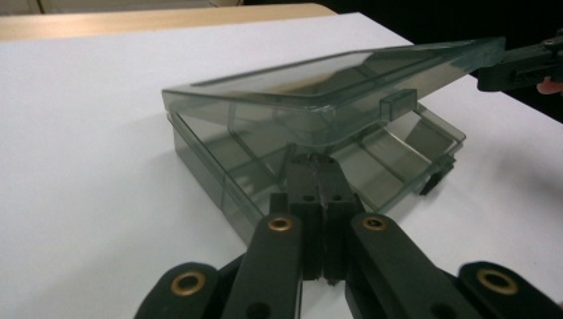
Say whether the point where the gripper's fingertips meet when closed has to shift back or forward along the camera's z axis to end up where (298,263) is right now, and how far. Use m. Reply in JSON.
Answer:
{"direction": "back", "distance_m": 0.056}

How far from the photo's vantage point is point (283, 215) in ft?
0.243

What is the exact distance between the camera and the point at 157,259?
0.506ft

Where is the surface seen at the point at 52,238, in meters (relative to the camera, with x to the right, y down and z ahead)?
(-0.120, 0.041, 0.150)

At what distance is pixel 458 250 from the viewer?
0.207 metres

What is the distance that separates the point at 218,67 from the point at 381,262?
0.933 ft

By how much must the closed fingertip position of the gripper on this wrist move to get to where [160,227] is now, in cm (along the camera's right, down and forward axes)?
(-8.1, 3.2, 5.4)

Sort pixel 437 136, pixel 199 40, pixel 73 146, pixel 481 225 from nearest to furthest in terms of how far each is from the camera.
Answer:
pixel 73 146 → pixel 481 225 → pixel 437 136 → pixel 199 40

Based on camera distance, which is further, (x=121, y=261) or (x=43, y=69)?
(x=43, y=69)

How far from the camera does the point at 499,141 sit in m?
0.335

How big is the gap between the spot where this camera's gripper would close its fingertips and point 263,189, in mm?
91

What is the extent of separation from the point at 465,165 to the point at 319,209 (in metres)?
0.269

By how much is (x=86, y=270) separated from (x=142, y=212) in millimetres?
40

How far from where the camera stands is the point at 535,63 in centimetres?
20.0

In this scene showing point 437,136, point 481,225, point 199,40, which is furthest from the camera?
point 199,40

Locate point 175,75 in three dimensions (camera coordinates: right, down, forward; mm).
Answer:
(-101, -80, 274)

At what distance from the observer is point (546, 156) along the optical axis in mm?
335

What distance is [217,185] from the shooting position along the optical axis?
17.3cm

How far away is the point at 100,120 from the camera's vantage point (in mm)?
213

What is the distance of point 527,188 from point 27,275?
392 mm

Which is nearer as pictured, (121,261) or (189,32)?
(121,261)

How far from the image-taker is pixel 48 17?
12.91 inches

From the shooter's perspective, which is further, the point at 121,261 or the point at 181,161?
the point at 181,161

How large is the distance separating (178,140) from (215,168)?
51 millimetres

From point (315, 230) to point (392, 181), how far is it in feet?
0.601

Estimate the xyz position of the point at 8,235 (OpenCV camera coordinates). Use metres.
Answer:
(-0.139, 0.039, 0.146)

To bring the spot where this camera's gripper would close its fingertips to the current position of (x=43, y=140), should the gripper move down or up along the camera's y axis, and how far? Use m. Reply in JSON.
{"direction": "up", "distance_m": 0.020}
